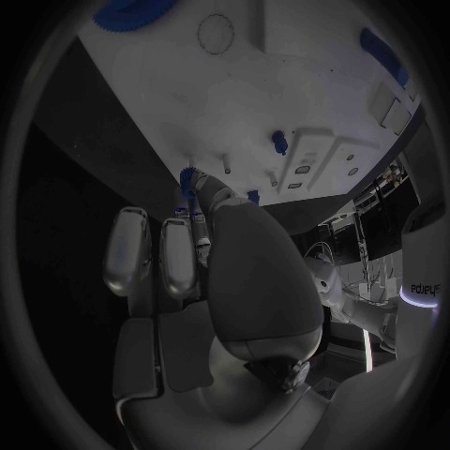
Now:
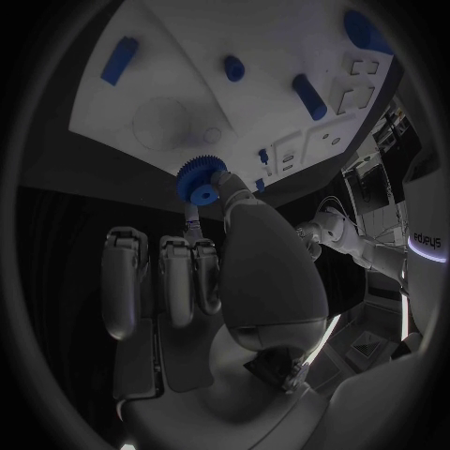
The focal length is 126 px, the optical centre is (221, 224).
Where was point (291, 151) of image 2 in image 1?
[311, 157]
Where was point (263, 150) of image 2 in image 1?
[281, 133]
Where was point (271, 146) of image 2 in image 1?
[293, 133]
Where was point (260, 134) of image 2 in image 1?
[290, 96]
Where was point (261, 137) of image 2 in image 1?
[289, 104]
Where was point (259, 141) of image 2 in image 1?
[283, 110]
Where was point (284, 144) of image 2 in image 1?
[311, 139]
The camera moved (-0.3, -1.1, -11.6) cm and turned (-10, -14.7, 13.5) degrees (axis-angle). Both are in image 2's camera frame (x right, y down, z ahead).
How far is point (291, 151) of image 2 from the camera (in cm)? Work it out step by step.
In image 1: (311, 157)
Lens distortion: too large to triangulate
Depth ≈ 20.4 cm
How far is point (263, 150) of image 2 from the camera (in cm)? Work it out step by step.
In image 1: (281, 133)
Lens distortion: too large to triangulate
Depth ≈ 19.7 cm
